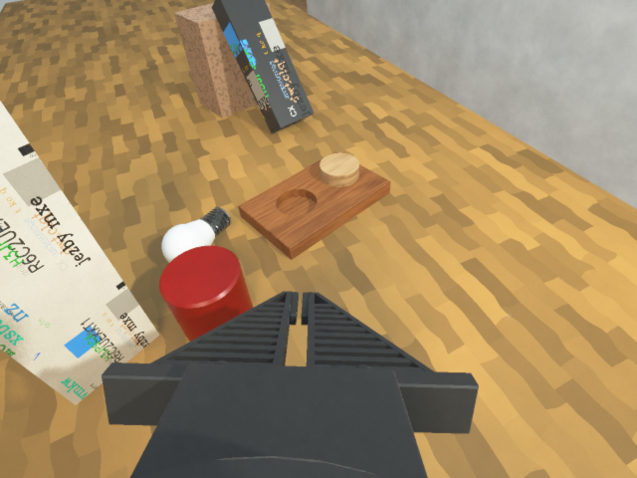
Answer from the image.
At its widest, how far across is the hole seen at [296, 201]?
3.1 centimeters.
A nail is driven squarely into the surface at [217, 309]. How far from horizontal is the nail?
0°.
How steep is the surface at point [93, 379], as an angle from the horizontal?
90°.
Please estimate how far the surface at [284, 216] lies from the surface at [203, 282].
9.5 centimeters.
